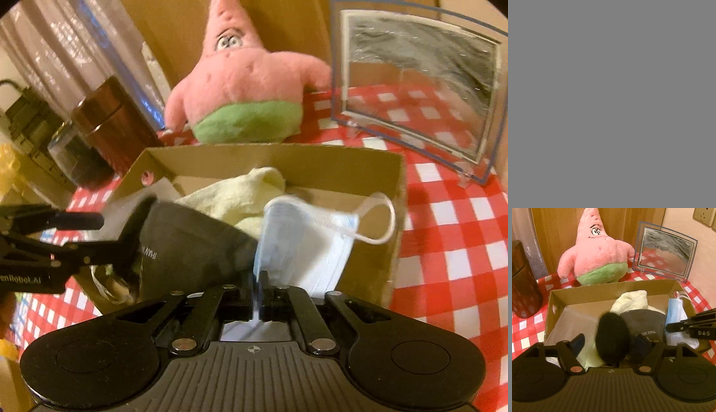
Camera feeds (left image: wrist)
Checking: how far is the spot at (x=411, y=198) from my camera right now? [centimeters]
The depth is 20 cm.
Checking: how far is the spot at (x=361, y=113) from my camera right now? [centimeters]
The depth is 26 cm.
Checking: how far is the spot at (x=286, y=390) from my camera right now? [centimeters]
The depth is 4 cm.
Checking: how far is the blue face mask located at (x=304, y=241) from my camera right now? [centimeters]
The depth is 13 cm.
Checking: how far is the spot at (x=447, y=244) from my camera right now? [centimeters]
The depth is 16 cm.
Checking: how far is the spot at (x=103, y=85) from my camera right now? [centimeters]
The depth is 28 cm.
